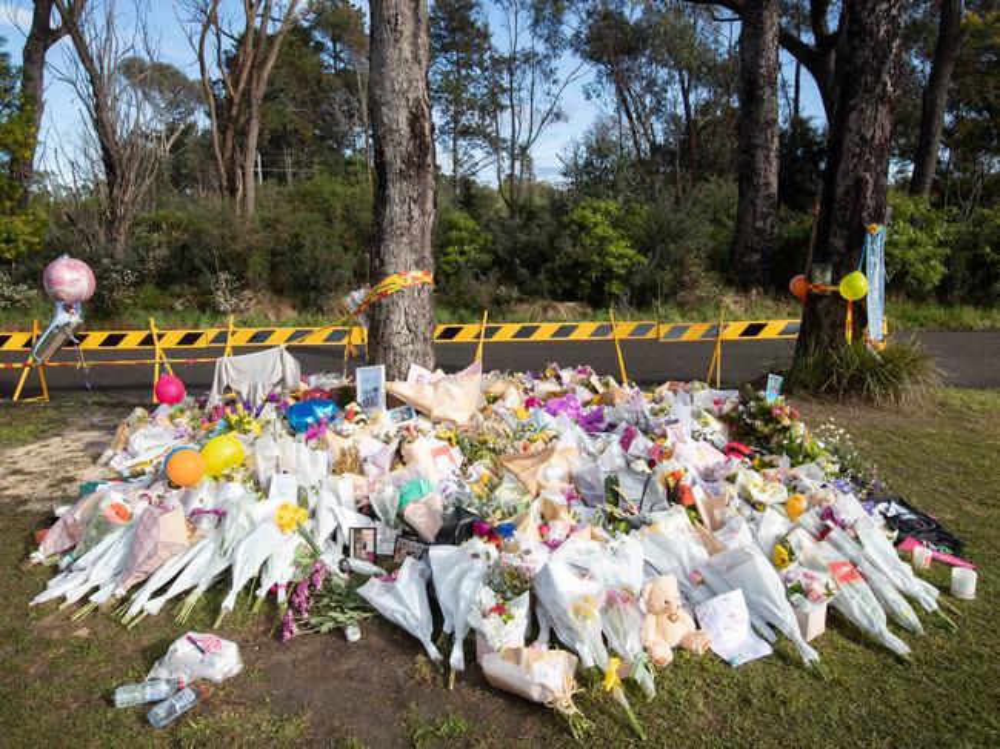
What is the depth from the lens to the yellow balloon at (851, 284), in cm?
687.7
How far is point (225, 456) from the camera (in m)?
4.711
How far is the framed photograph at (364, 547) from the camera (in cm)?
409.0
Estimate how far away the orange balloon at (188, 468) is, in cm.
452.3
